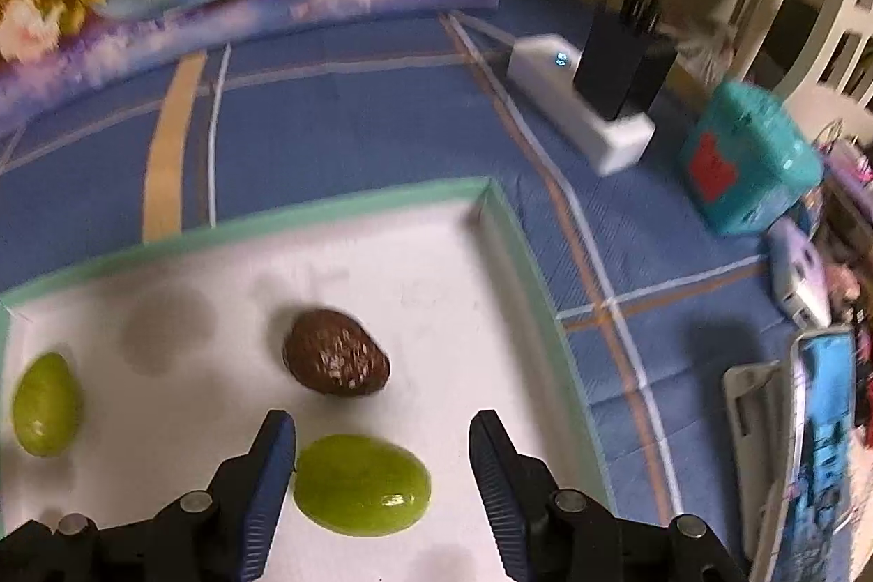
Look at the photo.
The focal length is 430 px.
> Once the picture is given a quarter turn to the left, is the dark wrinkled fruit @ x=332, y=355 positioned lower or higher than the white power strip?
lower
> Would the centre of the photo get closer to the green fruit @ x=49, y=396 if the green fruit @ x=49, y=396 were nudged slightly leftward?
no
> To stack the green fruit @ x=49, y=396 on top of the dark wrinkled fruit @ x=332, y=355, which way across the picture must the green fruit @ x=49, y=396 be moved, left or right?
right
> If the only one of the white power strip and the green fruit @ x=49, y=396 left unmoved is the one nearest the lens, is the white power strip left unmoved?
no
> A horizontal line sweeps down the photo from the top edge. Which of the dark wrinkled fruit @ x=332, y=355 or the white power strip does it touch first?
the white power strip
> First claim: the dark wrinkled fruit @ x=332, y=355 is nearer the camera than the white power strip. Second claim: the white power strip is nearer the camera than the dark wrinkled fruit @ x=332, y=355. Which is false, the second claim or the first claim?
the second claim
